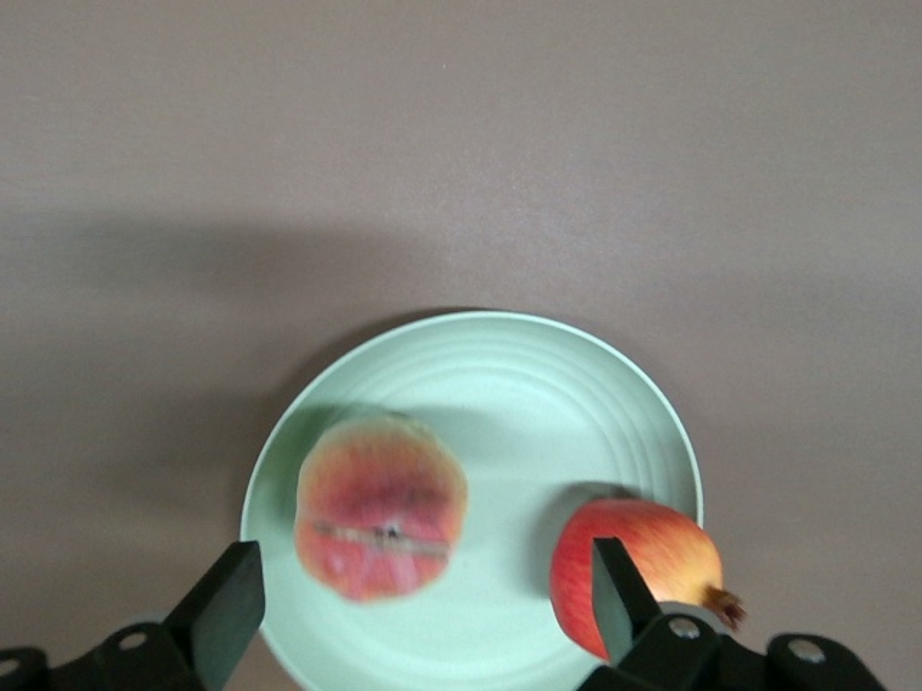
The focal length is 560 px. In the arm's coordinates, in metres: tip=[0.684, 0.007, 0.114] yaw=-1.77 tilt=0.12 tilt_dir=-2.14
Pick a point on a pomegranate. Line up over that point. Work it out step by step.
Pomegranate: pixel (666, 553)
Going straight down, the gripper lands at: (418, 469)
Error right in the picture ~ 0.108 m
Error up in the picture ~ -0.045 m
Picture right, in the arm's axes = (cos(yaw), sin(yaw)) = (cos(-1.77), sin(-1.77)) = (-0.198, -0.980)
Picture up, in the arm's axes = (-sin(yaw), cos(yaw)) = (0.980, -0.198)
Move = error right * picture right + error up * picture up = 0.108 * (-0.198, -0.980) + (-0.045) * (0.980, -0.198) = (-0.065, -0.097) m
Target = tip + move = (0.684, 0.007) + (-0.065, -0.097) = (0.619, -0.090) m
Distance to move = sqrt((-0.065)**2 + (-0.097)**2) = 0.117 m
Lined up already (within 0.02 m)? 0.117 >= 0.02, so no
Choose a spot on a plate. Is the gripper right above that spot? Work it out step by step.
Plate: pixel (476, 328)
Going straight down, the gripper lands at: (418, 469)
Error right in the picture ~ 0.029 m
Error up in the picture ~ 0.052 m
Picture right, in the arm's axes = (cos(yaw), sin(yaw)) = (cos(-1.77), sin(-1.77)) = (-0.198, -0.980)
Picture up, in the arm's axes = (-sin(yaw), cos(yaw)) = (0.980, -0.198)
Move = error right * picture right + error up * picture up = 0.029 * (-0.198, -0.980) + 0.052 * (0.980, -0.198) = (0.045, -0.039) m
Target = tip + move = (0.684, 0.007) + (0.045, -0.039) = (0.729, -0.032) m
Distance to move = sqrt(0.045**2 + (-0.039)**2) = 0.060 m
Lined up (within 0.02 m)? 0.060 >= 0.02, so no
